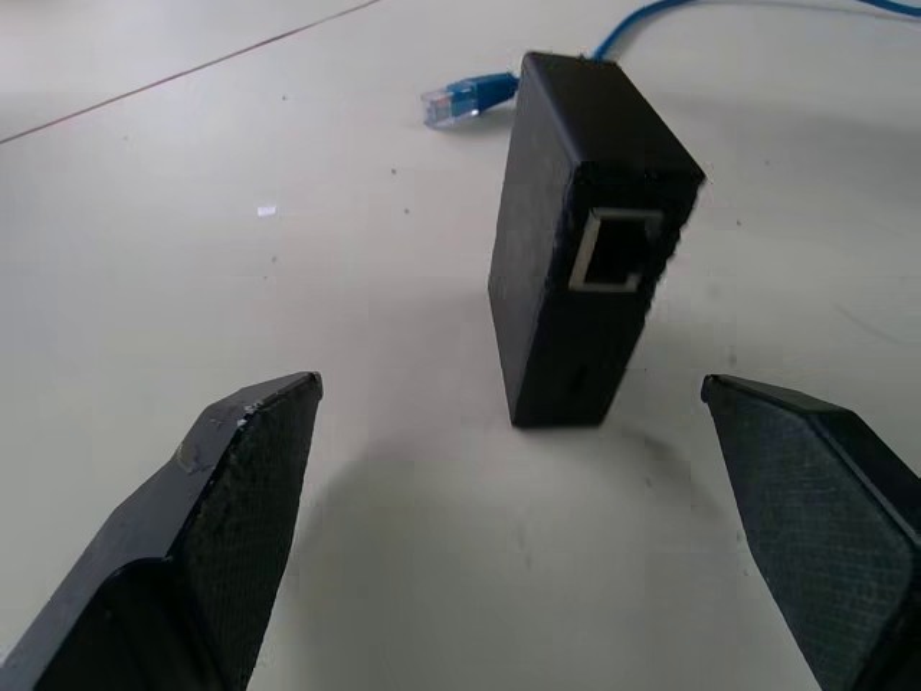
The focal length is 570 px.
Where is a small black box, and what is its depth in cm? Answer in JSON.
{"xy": [599, 190], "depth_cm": 7.8}
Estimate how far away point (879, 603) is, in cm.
6.1
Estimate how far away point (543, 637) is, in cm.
9.0
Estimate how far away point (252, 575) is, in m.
0.072
